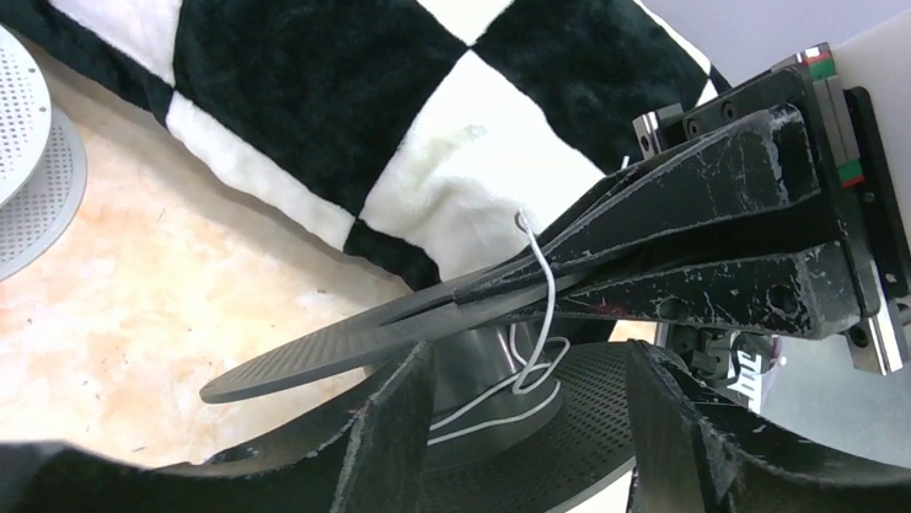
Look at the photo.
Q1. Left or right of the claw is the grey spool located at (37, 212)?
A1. left

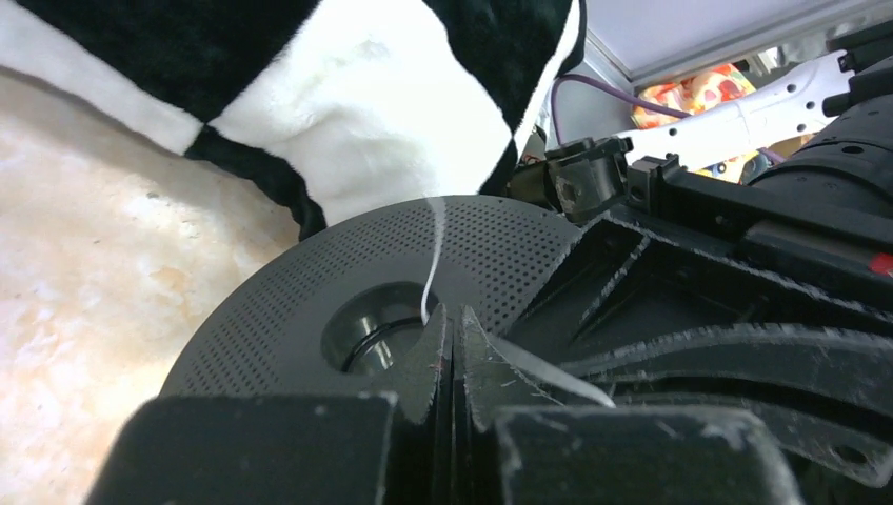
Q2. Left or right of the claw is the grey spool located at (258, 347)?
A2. left

